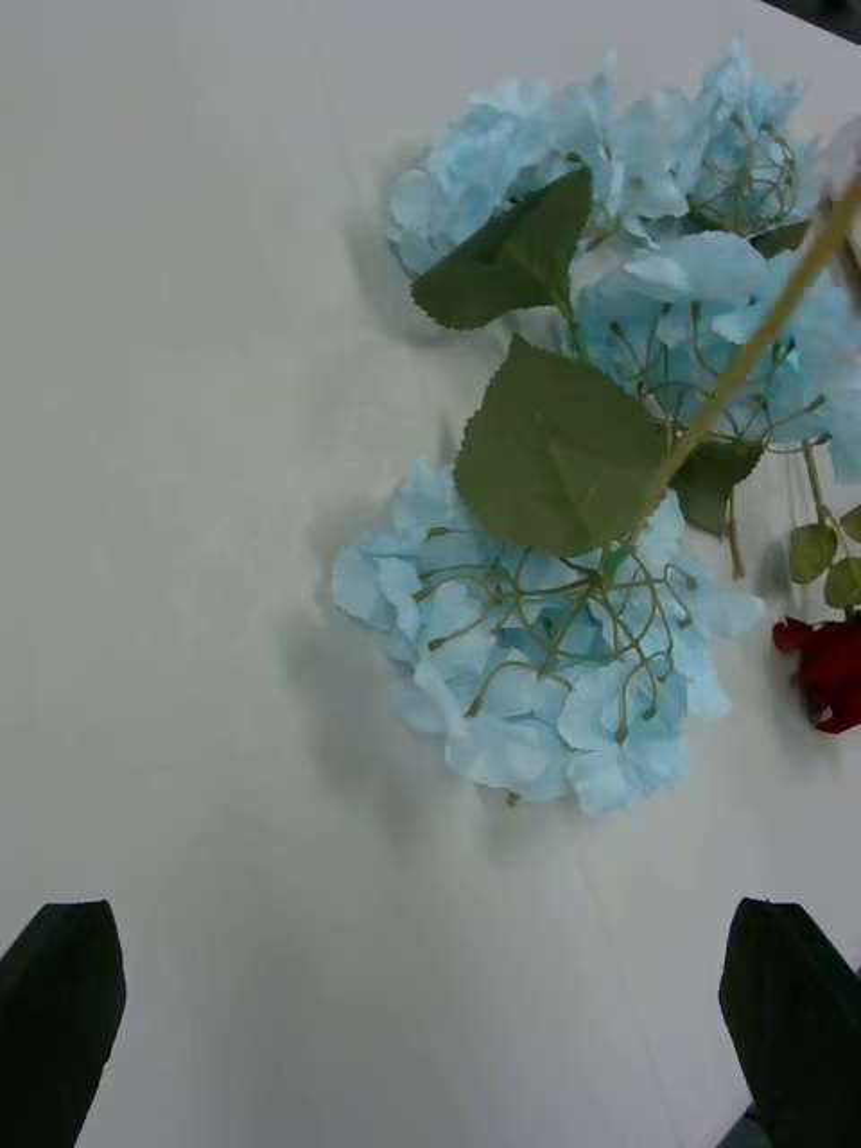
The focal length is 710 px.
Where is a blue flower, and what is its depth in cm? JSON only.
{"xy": [510, 668], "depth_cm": 28.3}
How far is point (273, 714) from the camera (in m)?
0.250
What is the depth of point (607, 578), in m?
0.278
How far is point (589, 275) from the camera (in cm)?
41.1
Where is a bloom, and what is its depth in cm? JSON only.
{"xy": [829, 671], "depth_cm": 38.9}
